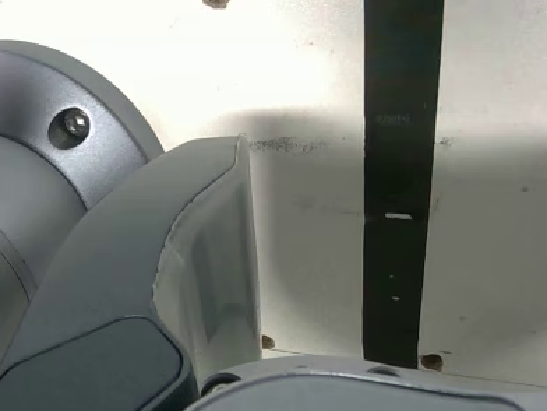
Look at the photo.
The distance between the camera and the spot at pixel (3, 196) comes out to 15 centimeters.
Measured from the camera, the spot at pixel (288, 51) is 15 centimeters away.
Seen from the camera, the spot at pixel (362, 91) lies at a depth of 16 centimeters.
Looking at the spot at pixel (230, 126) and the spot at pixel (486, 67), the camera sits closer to the spot at pixel (486, 67).
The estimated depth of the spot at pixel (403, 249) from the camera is 18 centimeters.
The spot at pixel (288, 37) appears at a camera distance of 15 centimeters.
